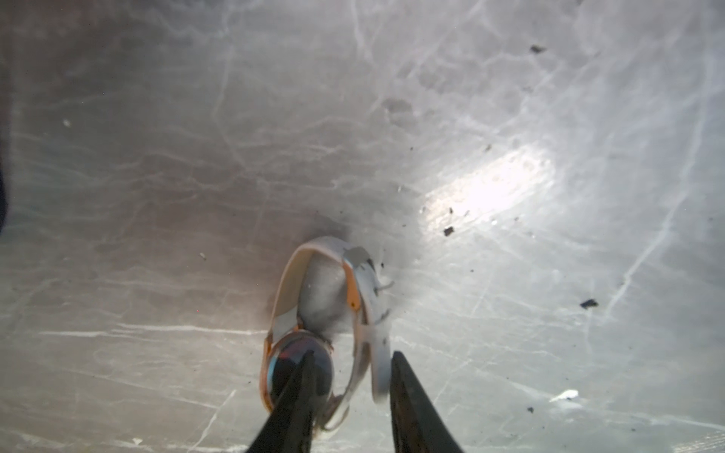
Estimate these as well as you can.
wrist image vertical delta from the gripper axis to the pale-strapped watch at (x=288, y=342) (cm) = 0.6 up
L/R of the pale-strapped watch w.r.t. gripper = left
